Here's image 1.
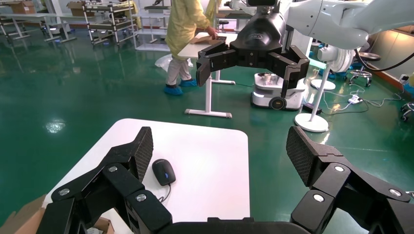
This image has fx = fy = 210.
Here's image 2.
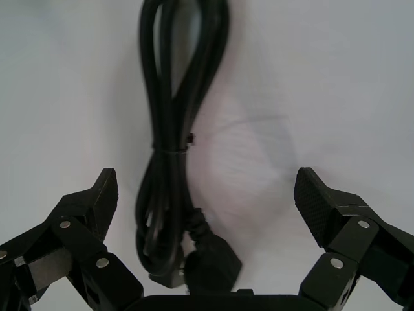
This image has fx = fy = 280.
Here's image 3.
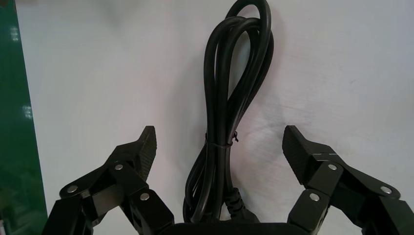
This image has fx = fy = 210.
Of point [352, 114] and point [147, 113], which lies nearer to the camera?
Point [352, 114].
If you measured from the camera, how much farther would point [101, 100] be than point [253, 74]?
About 8.8 cm.
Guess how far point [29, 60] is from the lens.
About 26.5 cm.
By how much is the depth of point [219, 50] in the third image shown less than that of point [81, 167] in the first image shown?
57.5 cm.
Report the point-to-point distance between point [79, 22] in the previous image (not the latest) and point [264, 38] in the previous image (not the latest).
About 13.1 cm.
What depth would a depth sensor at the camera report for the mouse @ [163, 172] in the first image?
About 67.4 cm.
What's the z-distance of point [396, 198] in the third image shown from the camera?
About 8.8 cm.
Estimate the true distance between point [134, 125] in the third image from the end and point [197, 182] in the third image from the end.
About 42.7 cm.
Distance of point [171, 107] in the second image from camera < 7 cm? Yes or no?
No.
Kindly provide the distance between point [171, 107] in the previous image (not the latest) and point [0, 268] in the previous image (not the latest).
About 10.3 cm.
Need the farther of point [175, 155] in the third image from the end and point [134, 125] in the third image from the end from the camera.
Point [134, 125] in the third image from the end.
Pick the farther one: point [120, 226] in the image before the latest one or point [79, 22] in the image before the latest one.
Point [120, 226] in the image before the latest one.
